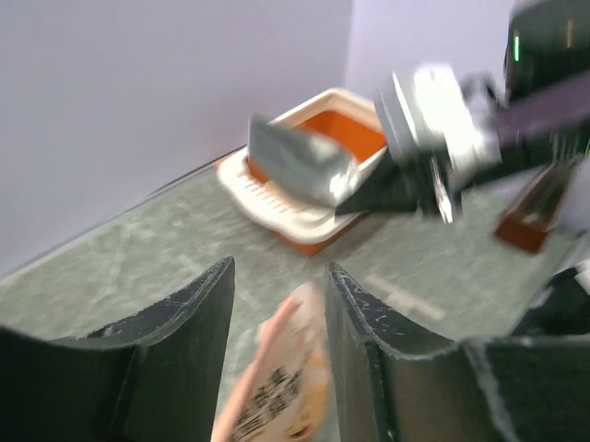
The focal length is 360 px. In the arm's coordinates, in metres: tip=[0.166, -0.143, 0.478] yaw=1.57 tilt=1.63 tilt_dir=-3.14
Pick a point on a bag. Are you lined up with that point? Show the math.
Bag: pixel (277, 402)
Spot straight below the gripper: below the image
Offset right in the image ≈ -0.005 m
Offset up in the image ≈ 0.034 m
Image right, in the arm's axes = (cos(yaw), sin(yaw)) = (cos(1.57), sin(1.57)) = (0.001, 1.000)
Image up, in the arm's axes = (-sin(yaw), cos(yaw)) = (-1.000, 0.001)
Move = offset right × image right + offset up × image up = -0.005 × (0.001, 1.000) + 0.034 × (-1.000, 0.001) = (-0.034, -0.005) m
Target = tip + move = (0.166, -0.143) + (-0.034, -0.005) = (0.132, -0.148) m
Distance to move = √((-0.034)² + (-0.005)²) = 0.034 m
Lined up (within 0.02 m)? 0.034 ≥ 0.02, so no
